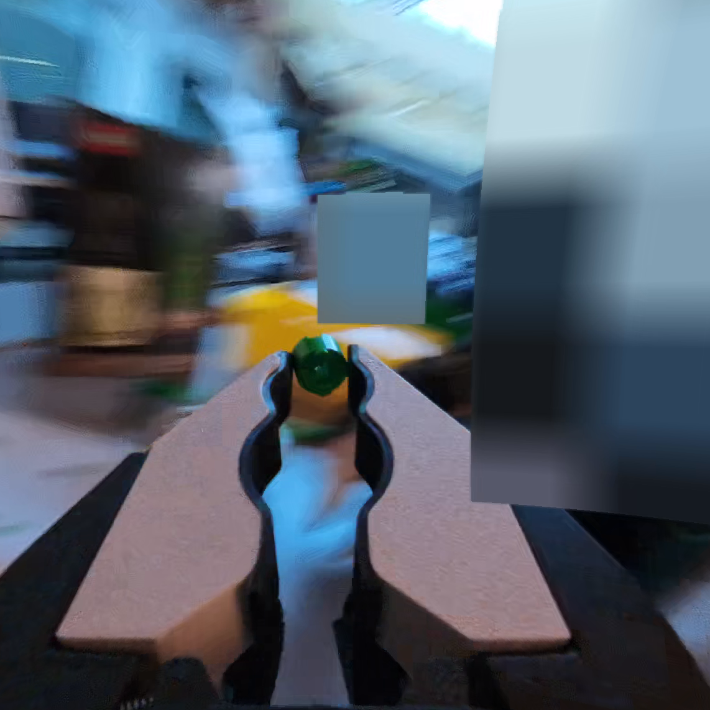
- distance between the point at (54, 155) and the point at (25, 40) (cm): 252
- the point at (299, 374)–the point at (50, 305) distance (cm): 48
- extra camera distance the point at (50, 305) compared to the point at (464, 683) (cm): 45
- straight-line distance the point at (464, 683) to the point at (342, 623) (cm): 29
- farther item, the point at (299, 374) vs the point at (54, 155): point at (54, 155)
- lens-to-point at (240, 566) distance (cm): 7
